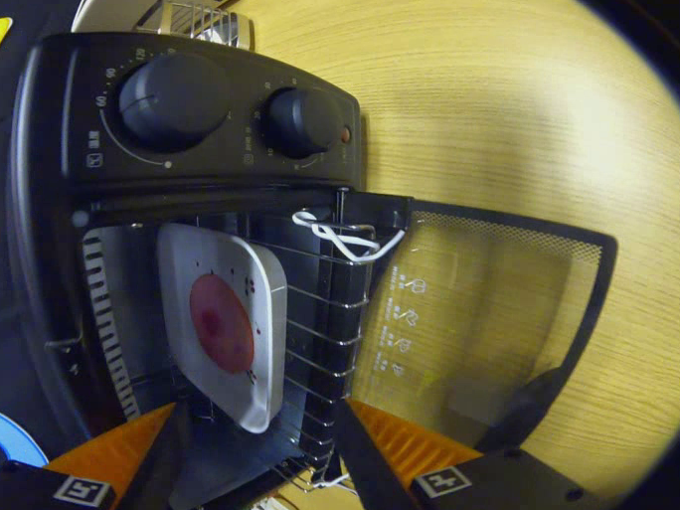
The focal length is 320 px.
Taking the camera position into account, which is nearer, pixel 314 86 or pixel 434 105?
pixel 314 86

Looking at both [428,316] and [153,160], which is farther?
[428,316]

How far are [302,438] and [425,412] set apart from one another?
0.311 ft

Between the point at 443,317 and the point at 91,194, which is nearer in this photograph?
the point at 91,194

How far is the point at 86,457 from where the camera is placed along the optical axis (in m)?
0.062

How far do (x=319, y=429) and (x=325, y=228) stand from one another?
0.499 ft

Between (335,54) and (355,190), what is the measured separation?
0.139 metres

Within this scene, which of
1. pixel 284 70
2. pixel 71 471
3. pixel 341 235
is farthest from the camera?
pixel 341 235

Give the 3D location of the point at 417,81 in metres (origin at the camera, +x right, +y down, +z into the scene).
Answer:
(0.062, -0.135, 0.185)

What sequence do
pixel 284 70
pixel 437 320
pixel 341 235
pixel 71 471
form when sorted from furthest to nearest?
pixel 437 320, pixel 341 235, pixel 284 70, pixel 71 471

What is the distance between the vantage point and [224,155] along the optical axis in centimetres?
10.7

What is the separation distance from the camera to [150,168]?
0.279 feet

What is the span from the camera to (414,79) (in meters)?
0.185

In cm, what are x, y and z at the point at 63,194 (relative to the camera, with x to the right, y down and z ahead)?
(-7.7, -2.2, 6.5)

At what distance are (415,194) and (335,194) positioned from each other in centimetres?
6.2

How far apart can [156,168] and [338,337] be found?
0.429 ft

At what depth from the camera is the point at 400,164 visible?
0.661 ft

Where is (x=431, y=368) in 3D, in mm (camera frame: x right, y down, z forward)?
(67, 85, 201)

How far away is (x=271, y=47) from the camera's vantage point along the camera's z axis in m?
0.216

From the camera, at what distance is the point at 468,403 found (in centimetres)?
19.1

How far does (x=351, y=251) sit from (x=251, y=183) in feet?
0.212

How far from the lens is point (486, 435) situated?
183 mm

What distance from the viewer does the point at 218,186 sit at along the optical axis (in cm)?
11.1
